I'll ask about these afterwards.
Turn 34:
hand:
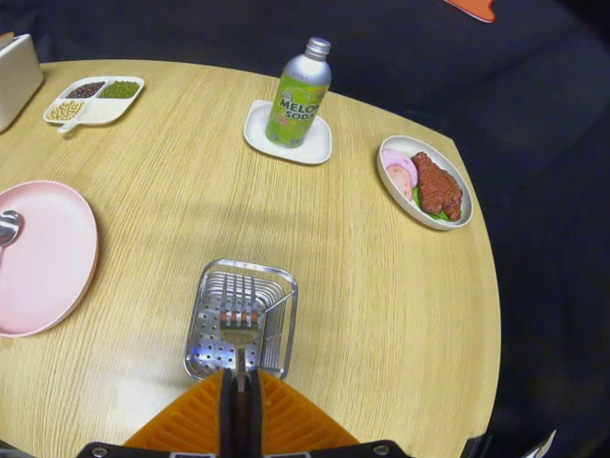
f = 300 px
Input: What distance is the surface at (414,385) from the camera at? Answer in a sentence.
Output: The distance from the camera to the surface at (414,385) is 30.4 cm.
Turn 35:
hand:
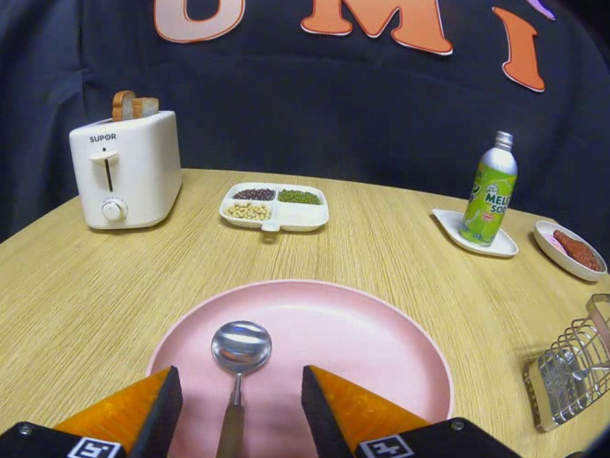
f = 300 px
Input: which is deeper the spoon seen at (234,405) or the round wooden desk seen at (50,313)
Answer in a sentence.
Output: When the spoon seen at (234,405) and the round wooden desk seen at (50,313) are compared by camera distance, the farther is the round wooden desk.
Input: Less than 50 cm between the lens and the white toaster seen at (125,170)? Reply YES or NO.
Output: YES.
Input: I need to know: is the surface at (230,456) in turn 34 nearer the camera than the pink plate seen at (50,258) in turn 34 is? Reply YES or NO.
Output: YES.
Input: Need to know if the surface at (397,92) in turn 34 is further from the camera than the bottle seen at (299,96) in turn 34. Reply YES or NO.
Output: YES.
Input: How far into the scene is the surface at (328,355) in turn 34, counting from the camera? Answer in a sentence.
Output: The picture puts the surface at (328,355) in turn 34 at a depth of 29.2 cm.
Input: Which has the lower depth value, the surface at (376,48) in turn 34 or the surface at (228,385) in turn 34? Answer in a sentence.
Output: Depth-wise, of the surface at (376,48) in turn 34 and the surface at (228,385) in turn 34, the nearer is the surface at (228,385) in turn 34.
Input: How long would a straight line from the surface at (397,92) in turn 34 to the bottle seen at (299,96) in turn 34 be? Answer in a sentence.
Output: The vector from the surface at (397,92) in turn 34 to the bottle seen at (299,96) in turn 34 has a length of 42.1 cm.
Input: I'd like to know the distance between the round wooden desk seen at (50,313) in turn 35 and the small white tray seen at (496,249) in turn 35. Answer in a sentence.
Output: Taking depth into account, the round wooden desk seen at (50,313) in turn 35 and the small white tray seen at (496,249) in turn 35 are 58.8 cm apart.
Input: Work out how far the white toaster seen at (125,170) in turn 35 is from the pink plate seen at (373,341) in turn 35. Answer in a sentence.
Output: The distance from the white toaster seen at (125,170) in turn 35 to the pink plate seen at (373,341) in turn 35 is 33.8 cm.
